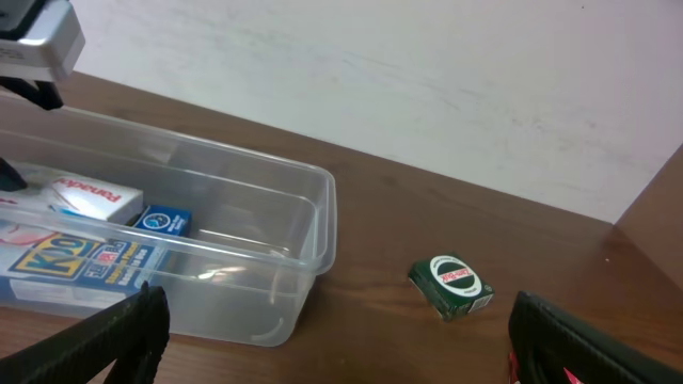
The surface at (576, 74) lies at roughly 52.9 centimetres from the camera.
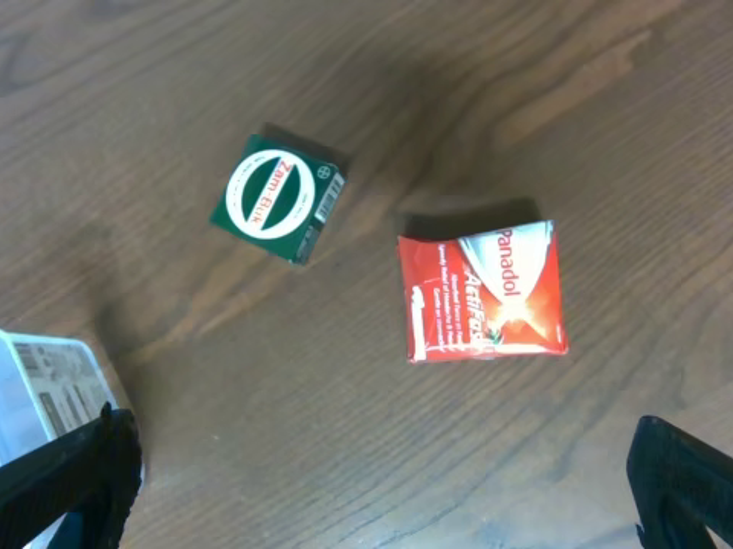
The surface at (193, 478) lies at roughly 30.7 centimetres from the camera.
